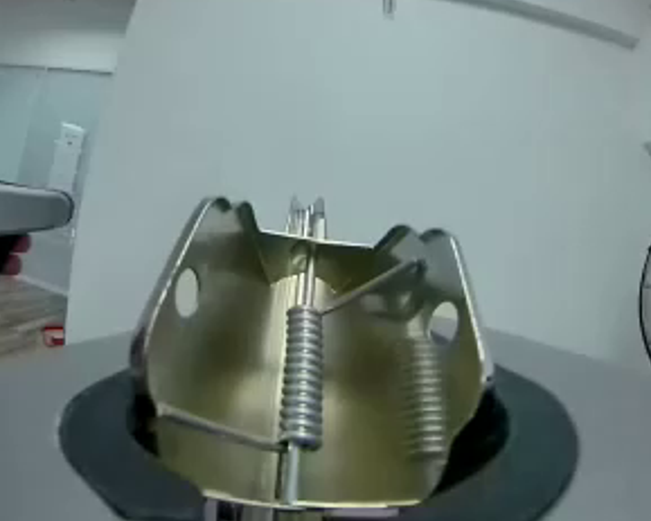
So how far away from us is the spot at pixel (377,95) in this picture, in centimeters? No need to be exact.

109 centimeters.

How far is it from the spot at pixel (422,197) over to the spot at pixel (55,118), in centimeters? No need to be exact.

386 centimeters.

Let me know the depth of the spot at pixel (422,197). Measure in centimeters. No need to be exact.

114 centimeters.

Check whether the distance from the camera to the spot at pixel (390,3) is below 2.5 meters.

Yes.

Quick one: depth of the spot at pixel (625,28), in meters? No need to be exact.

1.03 meters.

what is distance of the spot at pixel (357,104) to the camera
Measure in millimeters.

1095 millimeters.

